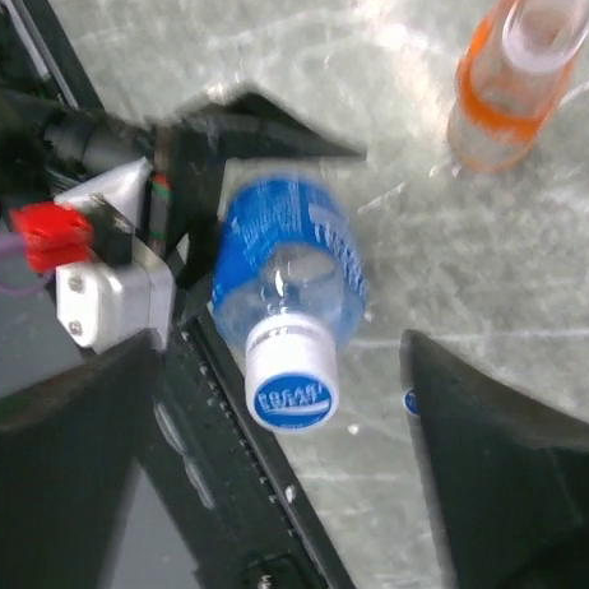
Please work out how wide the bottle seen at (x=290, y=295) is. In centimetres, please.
5.9 cm.
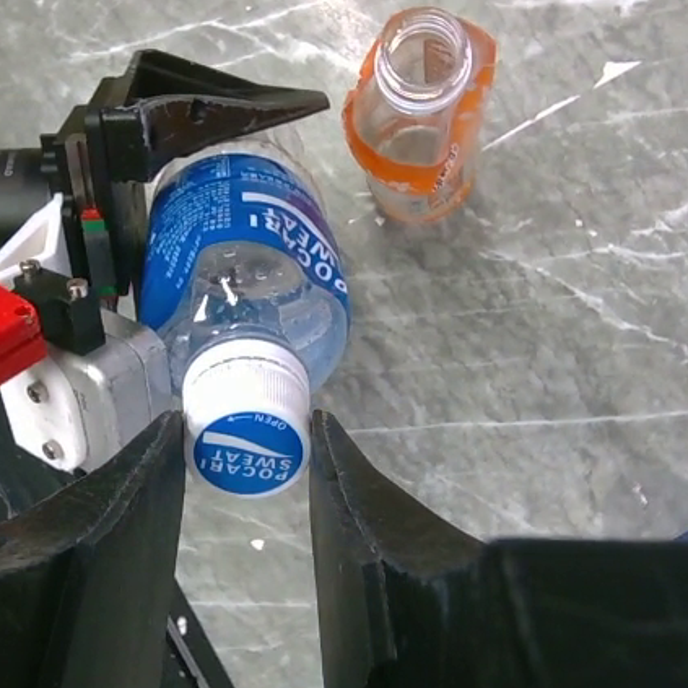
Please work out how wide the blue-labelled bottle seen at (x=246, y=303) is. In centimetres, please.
5.5 cm.
